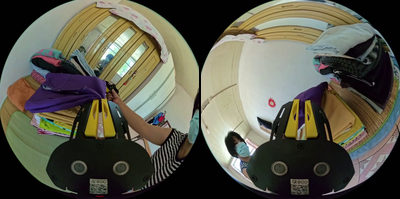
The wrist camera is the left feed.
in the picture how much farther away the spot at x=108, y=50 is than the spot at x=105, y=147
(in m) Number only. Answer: 0.659
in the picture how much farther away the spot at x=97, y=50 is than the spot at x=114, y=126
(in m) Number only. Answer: 0.636
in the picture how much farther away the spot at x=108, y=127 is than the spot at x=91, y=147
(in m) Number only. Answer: 0.025
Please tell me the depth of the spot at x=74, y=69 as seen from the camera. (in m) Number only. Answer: 0.364
